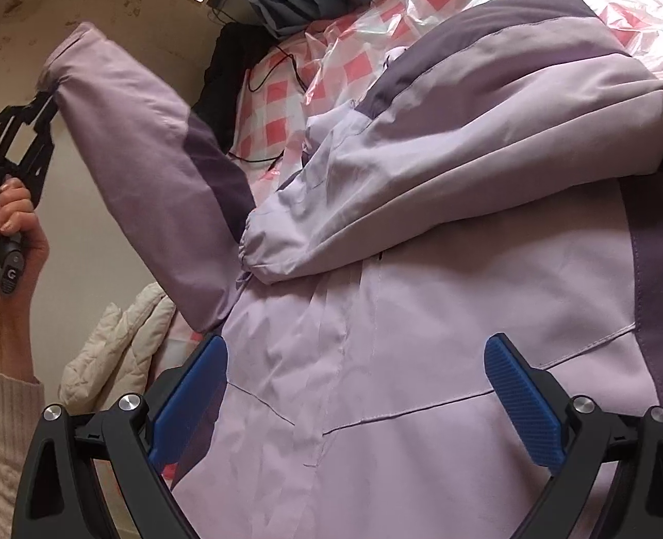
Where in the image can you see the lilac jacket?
[406,324]

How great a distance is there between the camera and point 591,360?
0.315 feet

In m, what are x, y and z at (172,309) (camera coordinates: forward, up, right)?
(0.563, -0.081, -0.310)

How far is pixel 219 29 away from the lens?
87.5 cm

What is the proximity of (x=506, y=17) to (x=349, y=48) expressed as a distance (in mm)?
500

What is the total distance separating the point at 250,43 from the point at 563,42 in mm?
1034

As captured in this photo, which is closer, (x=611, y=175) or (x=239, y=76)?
(x=611, y=175)

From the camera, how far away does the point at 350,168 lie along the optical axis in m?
0.26

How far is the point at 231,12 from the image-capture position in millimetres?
797

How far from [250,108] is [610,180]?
0.88m

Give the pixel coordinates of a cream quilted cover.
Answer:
(117, 355)

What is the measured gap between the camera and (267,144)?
2.397 feet

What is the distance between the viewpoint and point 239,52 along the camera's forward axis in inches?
33.48

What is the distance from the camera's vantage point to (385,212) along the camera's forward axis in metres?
0.20

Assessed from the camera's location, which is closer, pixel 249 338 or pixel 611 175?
pixel 611 175

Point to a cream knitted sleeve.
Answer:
(6, 422)

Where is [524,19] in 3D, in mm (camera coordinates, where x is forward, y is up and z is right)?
(137, 172, 132)

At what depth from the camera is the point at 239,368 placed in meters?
0.35

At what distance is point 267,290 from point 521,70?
348 millimetres

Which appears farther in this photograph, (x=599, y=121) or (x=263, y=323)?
(x=263, y=323)
